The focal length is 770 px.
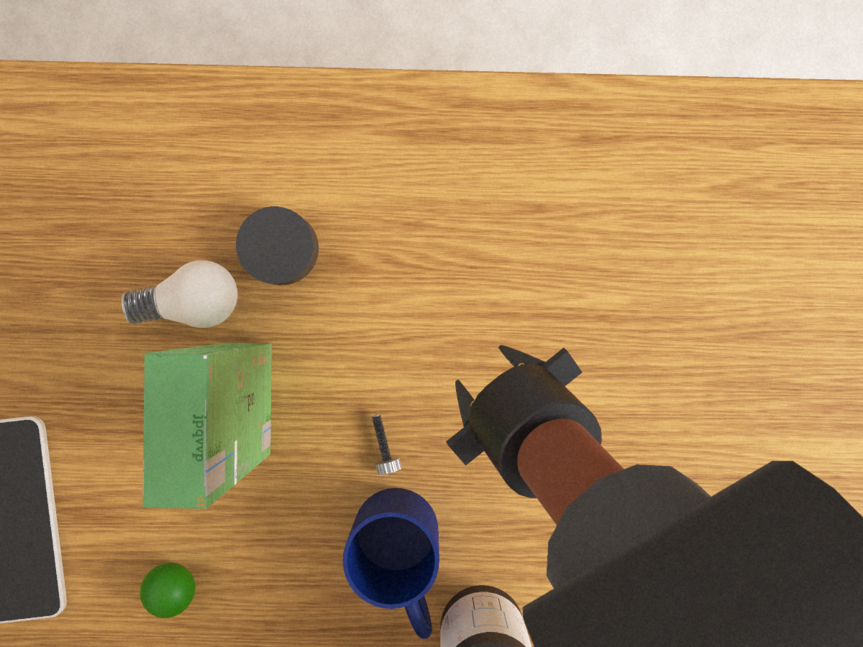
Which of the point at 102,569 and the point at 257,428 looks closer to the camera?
the point at 257,428

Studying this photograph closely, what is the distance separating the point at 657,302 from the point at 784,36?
2.979ft

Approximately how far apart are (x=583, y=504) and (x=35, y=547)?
475 millimetres

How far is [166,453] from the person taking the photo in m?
0.428

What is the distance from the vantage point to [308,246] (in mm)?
570

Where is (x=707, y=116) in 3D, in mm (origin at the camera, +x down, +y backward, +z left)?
(-161, -597, -215)

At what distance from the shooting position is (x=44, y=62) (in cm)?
59.7

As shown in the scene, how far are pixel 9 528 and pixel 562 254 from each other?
47.7cm

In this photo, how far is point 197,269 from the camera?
21.86 inches

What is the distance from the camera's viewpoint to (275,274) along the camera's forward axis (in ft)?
1.872

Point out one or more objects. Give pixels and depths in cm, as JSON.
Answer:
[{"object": "cap", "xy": [277, 246], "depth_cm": 57.0}, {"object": "box", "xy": [204, 421], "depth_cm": 42.8}]

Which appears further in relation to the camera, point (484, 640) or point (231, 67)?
point (231, 67)

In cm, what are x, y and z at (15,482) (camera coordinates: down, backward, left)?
(12.3, -59.2, 32.1)

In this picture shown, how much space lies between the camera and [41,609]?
593 mm

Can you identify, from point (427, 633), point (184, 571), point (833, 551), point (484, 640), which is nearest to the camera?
point (833, 551)

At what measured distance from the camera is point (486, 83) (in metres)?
0.597

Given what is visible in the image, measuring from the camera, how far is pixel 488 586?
600 millimetres

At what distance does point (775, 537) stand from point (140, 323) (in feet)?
1.548
